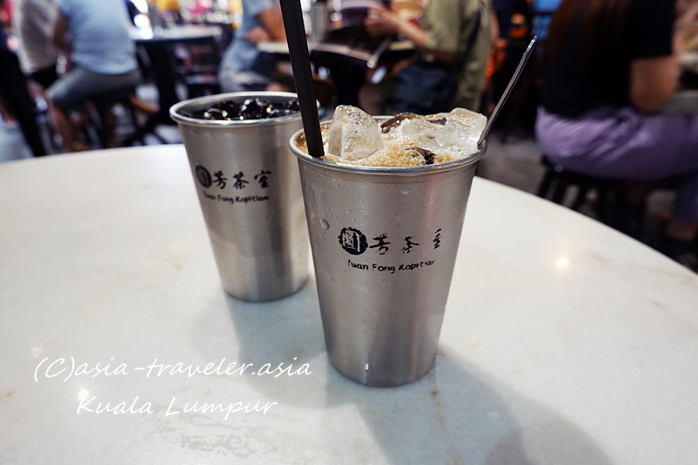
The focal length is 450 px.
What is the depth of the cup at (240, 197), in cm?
29.4
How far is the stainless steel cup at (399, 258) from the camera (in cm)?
22.8
